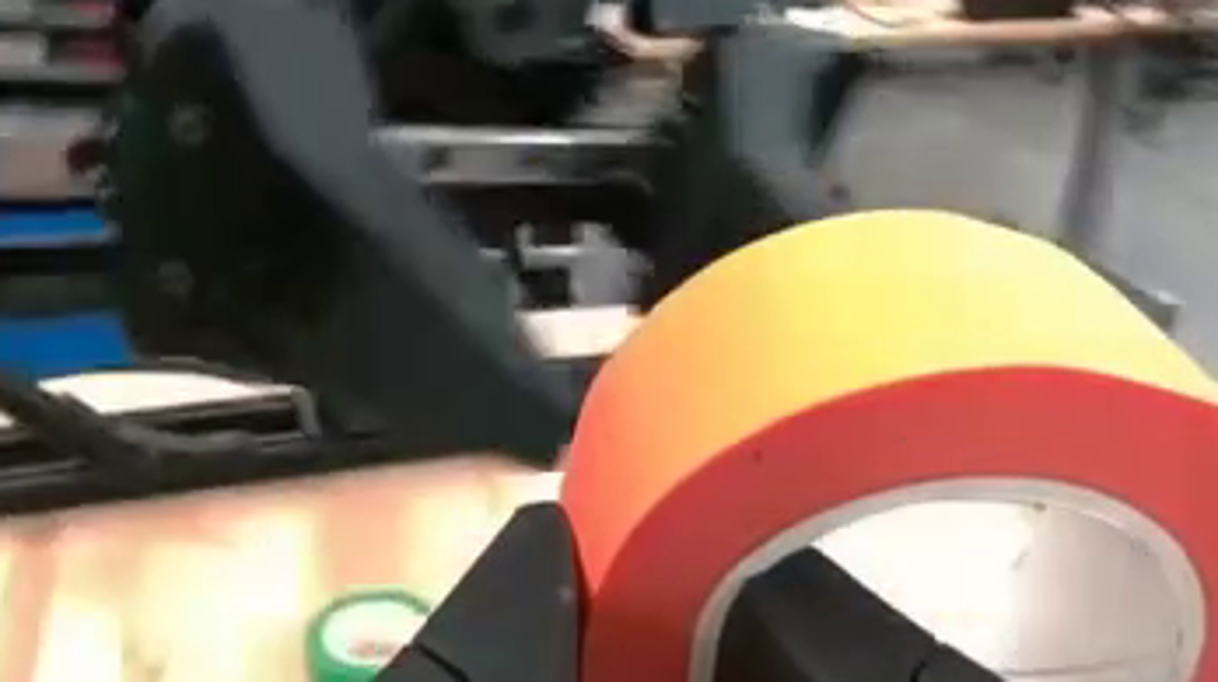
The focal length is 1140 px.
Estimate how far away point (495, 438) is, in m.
0.148
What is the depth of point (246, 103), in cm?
15.8
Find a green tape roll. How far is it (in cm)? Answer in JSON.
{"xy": [362, 627], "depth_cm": 51.8}
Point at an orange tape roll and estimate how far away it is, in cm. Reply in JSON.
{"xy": [901, 400], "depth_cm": 7.9}
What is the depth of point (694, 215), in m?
0.221
